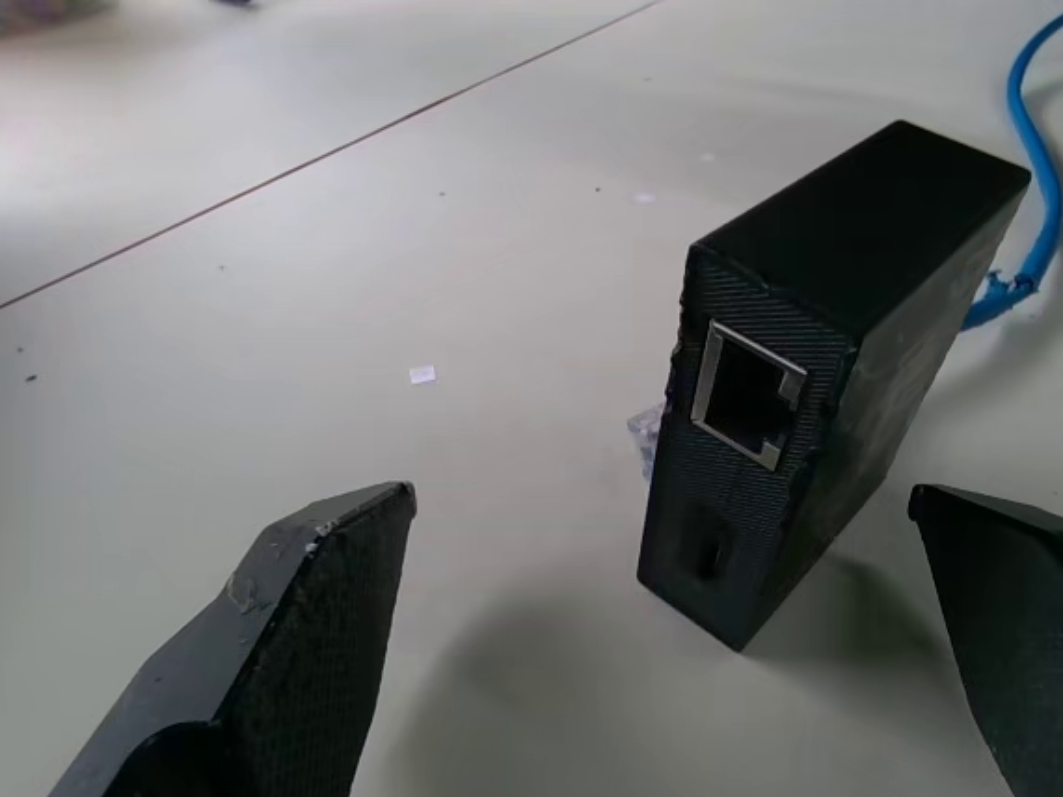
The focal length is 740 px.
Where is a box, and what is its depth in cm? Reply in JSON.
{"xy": [838, 354], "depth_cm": 7.1}
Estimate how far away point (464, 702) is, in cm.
10.0
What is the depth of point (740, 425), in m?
0.08
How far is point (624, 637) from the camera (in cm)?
10.7
